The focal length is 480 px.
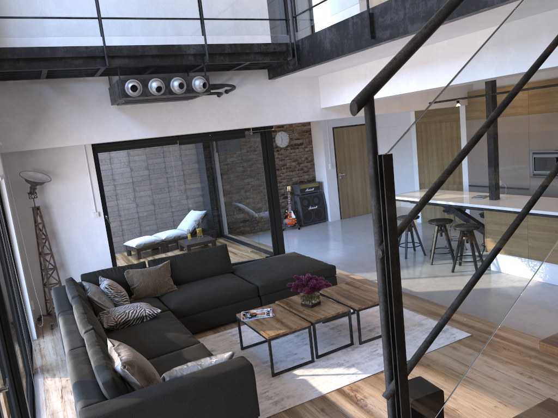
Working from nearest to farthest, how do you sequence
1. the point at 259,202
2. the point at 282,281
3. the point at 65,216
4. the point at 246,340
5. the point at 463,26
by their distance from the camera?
1. the point at 463,26
2. the point at 246,340
3. the point at 282,281
4. the point at 65,216
5. the point at 259,202

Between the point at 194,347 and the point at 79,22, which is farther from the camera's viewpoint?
the point at 79,22

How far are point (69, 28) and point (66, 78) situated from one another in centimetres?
83

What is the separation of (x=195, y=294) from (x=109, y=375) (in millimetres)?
2319

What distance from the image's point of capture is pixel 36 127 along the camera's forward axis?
5.36 metres

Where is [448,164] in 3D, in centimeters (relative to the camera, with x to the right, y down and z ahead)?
(42, -13, 118)

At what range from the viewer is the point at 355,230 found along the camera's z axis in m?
9.91

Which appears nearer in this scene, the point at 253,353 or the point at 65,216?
the point at 253,353

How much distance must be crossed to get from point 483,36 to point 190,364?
387 centimetres

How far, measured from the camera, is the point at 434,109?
114 centimetres

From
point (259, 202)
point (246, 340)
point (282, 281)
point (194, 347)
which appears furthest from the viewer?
point (259, 202)

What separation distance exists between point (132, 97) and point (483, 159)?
14.9 ft

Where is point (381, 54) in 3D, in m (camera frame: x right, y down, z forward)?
(1.13, -1.80, 5.35)

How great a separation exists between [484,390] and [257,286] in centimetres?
254

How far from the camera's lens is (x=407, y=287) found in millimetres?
1162

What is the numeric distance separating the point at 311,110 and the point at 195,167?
1.89 meters

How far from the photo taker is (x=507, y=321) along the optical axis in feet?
16.1

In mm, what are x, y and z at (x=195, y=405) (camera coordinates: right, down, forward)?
(-482, 1091, 2782)

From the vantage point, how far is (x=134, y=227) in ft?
23.4

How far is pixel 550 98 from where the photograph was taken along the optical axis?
1338 millimetres

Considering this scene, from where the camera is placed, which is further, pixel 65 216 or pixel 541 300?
pixel 65 216

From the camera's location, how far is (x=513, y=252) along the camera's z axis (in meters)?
1.33

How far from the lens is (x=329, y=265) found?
564 cm
